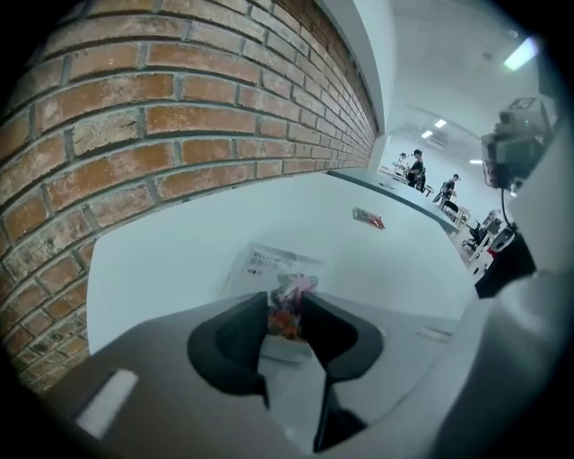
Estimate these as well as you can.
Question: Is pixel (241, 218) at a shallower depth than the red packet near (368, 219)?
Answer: Yes

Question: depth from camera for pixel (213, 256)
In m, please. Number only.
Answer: 0.138

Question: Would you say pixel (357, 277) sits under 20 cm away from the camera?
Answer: Yes

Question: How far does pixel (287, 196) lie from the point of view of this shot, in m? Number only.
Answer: 0.311

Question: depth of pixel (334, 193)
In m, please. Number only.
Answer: 0.393

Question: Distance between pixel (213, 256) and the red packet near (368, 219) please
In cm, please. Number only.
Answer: 30.6

